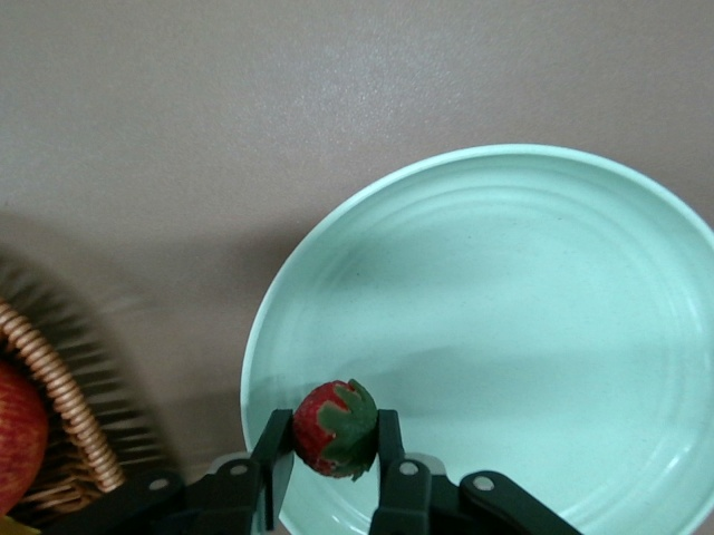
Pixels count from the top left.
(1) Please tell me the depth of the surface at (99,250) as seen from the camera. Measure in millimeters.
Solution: 179 mm
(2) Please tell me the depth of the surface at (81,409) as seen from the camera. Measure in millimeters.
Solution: 157 mm
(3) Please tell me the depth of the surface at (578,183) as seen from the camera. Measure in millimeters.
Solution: 157 mm
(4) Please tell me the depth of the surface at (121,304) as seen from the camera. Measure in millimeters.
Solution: 184 mm
